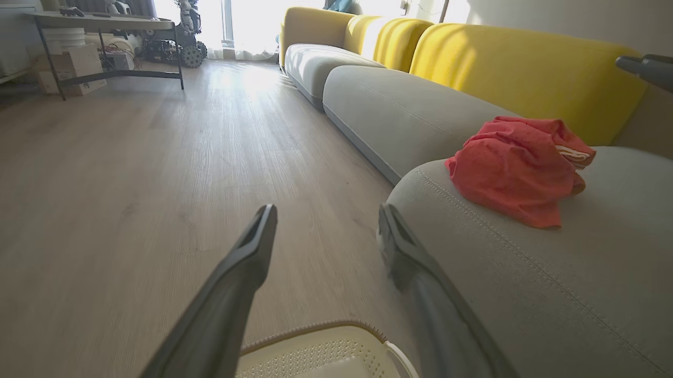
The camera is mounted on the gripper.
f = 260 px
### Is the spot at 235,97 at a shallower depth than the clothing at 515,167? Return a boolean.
False

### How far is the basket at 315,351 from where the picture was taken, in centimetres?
Roughly 42.6 cm

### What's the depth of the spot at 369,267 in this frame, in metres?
Roughly 0.736 m

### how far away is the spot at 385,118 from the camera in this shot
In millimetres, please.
Roughly 1066 mm

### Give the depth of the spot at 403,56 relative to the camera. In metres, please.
Roughly 1.833 m

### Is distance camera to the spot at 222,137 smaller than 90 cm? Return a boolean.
False

